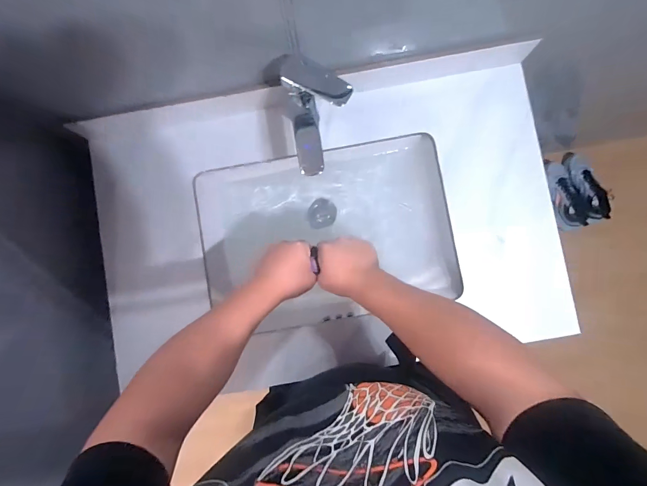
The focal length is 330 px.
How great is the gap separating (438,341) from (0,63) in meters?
0.60

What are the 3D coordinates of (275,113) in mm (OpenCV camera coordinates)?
(-86, -229, 589)

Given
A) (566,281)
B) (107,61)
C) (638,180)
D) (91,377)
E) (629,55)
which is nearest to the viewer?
(107,61)

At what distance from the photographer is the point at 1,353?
46.3cm

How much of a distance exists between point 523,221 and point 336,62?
419mm

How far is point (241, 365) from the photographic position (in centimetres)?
58.9

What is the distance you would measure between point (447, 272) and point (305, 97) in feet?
1.28

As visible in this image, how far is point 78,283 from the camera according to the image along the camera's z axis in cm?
59.2

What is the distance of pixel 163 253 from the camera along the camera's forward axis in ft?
1.95

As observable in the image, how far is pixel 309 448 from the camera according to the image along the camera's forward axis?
29.2cm

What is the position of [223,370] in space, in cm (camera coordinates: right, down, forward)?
(-11.5, 14.6, 38.1)

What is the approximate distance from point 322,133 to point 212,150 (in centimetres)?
21.3

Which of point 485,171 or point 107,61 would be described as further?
point 485,171

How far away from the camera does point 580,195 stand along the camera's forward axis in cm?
128.9

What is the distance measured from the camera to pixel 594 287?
1.84m

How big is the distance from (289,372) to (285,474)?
0.30 m

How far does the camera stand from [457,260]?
0.59 m

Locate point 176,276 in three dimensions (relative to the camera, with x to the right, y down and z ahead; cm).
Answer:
(-26.2, 6.0, 59.2)

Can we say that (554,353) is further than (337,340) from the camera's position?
Yes

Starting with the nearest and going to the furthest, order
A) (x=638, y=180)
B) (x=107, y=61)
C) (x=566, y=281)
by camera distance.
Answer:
(x=107, y=61), (x=566, y=281), (x=638, y=180)

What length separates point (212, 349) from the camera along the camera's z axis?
1.232 feet

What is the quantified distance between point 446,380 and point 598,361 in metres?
2.12
